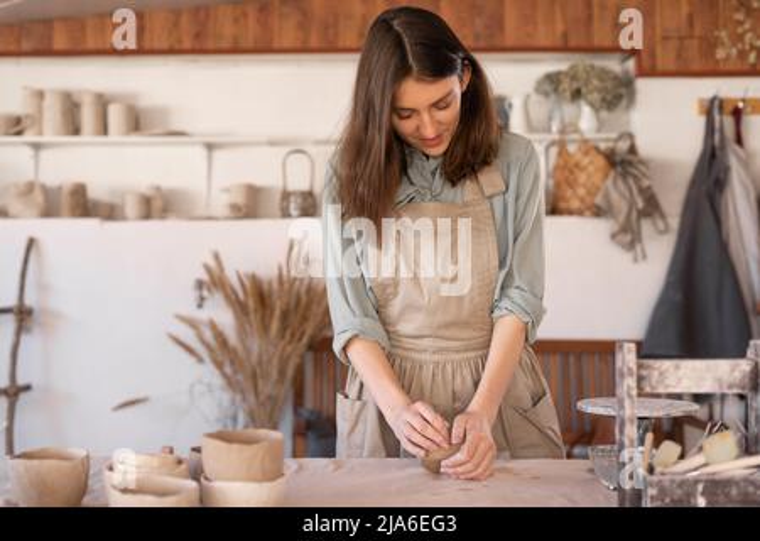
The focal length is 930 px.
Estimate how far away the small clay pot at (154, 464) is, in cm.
110.7
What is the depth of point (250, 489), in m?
1.070
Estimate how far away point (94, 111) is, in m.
3.953
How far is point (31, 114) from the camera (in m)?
3.979
